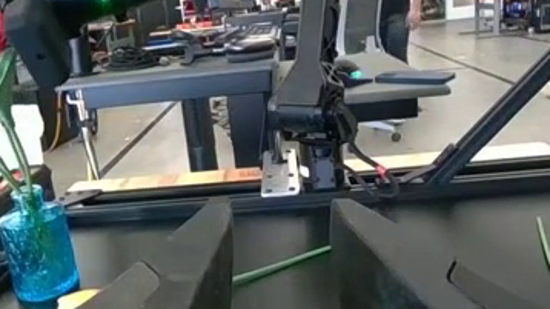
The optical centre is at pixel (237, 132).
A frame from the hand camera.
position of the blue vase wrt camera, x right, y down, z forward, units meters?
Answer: (-0.192, 0.090, 0.467)
